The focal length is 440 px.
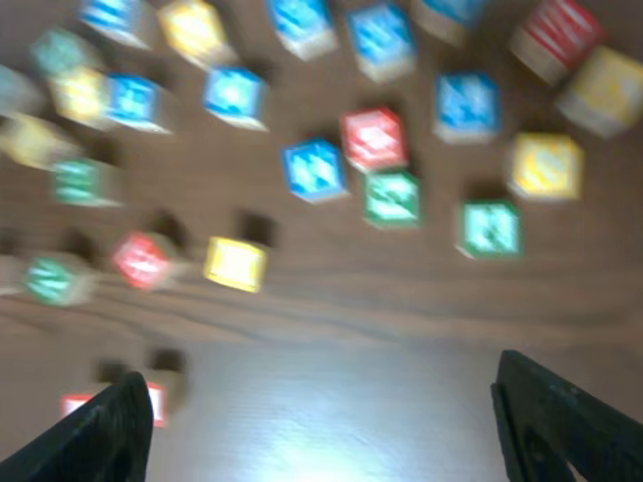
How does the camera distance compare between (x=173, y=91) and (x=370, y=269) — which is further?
(x=173, y=91)

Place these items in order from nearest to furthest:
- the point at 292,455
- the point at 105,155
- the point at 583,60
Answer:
the point at 583,60, the point at 292,455, the point at 105,155

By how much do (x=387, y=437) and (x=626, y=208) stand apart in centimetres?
21.7

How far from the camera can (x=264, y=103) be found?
1.038 ft

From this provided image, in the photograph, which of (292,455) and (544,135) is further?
(292,455)

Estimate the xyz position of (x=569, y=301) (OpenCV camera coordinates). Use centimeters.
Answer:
(16.1, 3.9, 28.5)

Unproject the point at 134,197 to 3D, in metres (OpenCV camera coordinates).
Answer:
(-0.147, -0.034, 0.337)

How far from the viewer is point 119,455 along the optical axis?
8.1 centimetres

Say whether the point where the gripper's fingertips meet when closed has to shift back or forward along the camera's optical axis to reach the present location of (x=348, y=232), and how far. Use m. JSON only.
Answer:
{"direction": "forward", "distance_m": 0.214}

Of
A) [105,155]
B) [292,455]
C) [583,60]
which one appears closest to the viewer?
[583,60]

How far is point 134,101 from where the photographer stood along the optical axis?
30.3 cm

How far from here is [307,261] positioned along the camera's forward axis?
314 mm

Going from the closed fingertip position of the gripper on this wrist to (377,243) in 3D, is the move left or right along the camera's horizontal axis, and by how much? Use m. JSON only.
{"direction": "right", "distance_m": 0.041}

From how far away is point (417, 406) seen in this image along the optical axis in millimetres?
300

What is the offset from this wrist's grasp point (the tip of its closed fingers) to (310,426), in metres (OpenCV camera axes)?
(-0.005, 0.099, 0.218)

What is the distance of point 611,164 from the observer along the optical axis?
28.1 cm

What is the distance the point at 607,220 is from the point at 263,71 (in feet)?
0.837

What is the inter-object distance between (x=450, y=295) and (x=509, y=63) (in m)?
0.160

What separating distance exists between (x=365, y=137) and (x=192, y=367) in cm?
21.2

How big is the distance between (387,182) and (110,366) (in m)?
0.258

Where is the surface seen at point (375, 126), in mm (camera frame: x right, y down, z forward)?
(34, -72, 275)

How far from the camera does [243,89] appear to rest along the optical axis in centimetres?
29.0

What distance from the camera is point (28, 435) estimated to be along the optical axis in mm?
353

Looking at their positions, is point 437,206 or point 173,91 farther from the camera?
point 173,91

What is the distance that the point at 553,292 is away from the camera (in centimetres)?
28.6

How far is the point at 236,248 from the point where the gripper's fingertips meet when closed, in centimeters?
20.5

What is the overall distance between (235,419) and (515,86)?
30.7 cm
